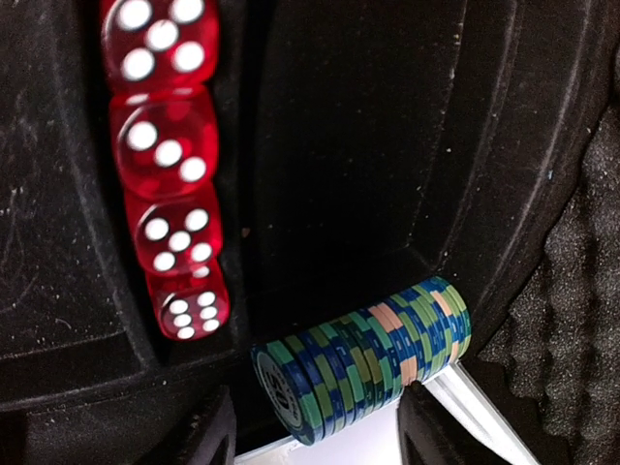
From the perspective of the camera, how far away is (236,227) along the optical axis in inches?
2.60

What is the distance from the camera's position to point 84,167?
0.144 ft

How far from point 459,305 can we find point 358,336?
4.1cm

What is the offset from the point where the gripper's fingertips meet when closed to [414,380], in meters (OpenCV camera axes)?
(0.032, -0.004, 0.002)

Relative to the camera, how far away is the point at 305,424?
0.084 metres

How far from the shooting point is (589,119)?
7.0 centimetres

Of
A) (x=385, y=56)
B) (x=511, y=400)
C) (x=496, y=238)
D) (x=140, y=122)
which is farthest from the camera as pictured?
(x=511, y=400)

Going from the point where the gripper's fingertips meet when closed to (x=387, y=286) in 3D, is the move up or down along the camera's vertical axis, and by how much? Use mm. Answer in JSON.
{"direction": "up", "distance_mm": 34}

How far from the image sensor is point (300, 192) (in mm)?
83

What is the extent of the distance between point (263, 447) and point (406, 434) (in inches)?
2.03

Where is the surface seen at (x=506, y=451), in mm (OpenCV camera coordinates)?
(85, 97, 104)

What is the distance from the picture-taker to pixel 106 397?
8.7 centimetres

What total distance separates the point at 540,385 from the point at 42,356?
182mm

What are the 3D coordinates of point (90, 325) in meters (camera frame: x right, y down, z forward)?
(-0.058, 0.025, 0.070)

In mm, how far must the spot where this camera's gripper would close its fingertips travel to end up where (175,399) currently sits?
50

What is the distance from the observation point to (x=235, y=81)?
0.050m

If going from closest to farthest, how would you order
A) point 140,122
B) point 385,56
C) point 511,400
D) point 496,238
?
point 140,122
point 385,56
point 496,238
point 511,400

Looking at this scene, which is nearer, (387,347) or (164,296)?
(164,296)

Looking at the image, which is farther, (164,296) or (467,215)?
(467,215)

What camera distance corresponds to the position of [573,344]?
0.308ft

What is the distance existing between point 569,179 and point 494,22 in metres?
0.055

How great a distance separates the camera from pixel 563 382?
0.317ft

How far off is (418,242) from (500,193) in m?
0.037

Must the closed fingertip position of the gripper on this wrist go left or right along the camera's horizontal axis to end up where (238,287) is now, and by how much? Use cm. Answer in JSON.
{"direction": "left", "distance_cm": 1.8}

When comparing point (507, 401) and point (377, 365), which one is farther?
point (507, 401)

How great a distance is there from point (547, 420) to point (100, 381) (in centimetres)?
16.6

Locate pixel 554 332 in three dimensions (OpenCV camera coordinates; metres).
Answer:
(0.095, 0.040, 0.101)
